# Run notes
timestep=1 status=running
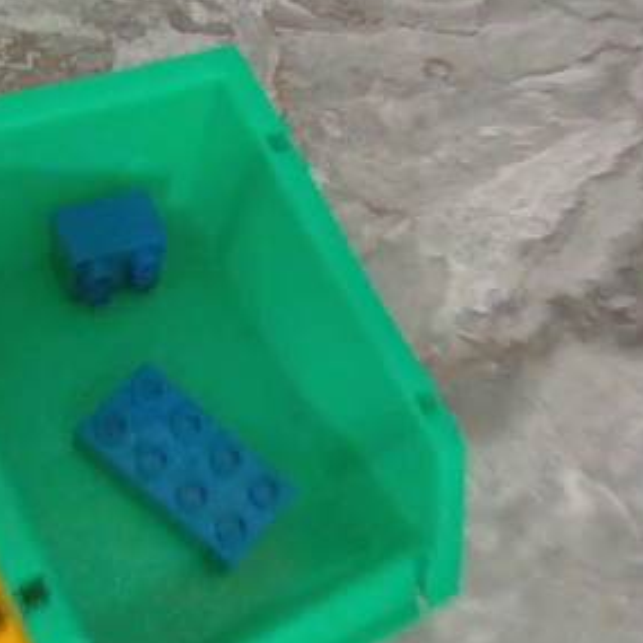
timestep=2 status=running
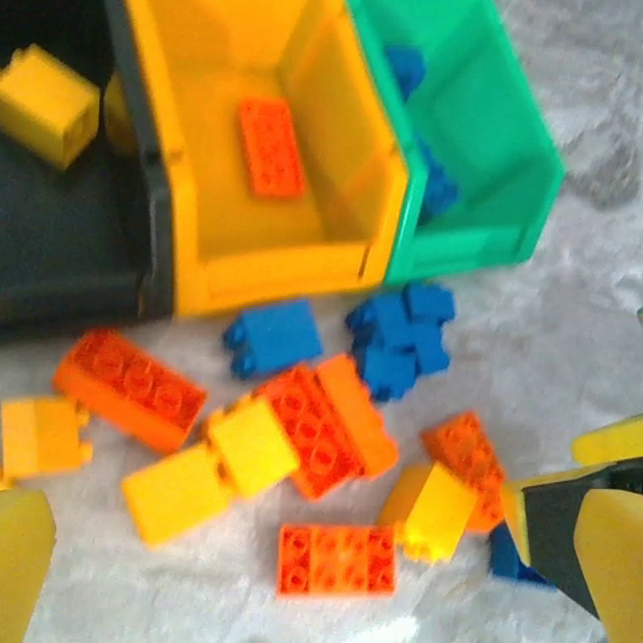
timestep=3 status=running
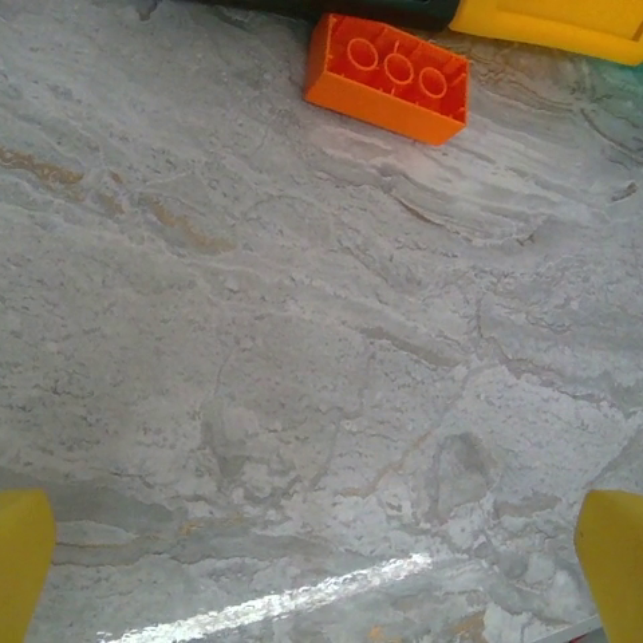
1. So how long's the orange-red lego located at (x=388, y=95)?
The object referred to as the orange-red lego located at (x=388, y=95) is roughly 0.068 metres long.
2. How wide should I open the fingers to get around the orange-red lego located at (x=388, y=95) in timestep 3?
From the image, the width of the orange-red lego located at (x=388, y=95) in timestep 3 is estimated at 0.037 metres.
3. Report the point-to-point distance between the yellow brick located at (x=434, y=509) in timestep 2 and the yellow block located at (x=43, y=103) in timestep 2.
The 3D distance between the yellow brick located at (x=434, y=509) in timestep 2 and the yellow block located at (x=43, y=103) in timestep 2 comes to 0.283 metres.
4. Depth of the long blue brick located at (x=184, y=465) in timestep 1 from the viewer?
From where the picture was taken, the long blue brick located at (x=184, y=465) in timestep 1 is about 0.276 metres away.
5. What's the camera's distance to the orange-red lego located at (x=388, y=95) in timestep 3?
From where the picture was taken, the orange-red lego located at (x=388, y=95) in timestep 3 is about 0.196 metres away.
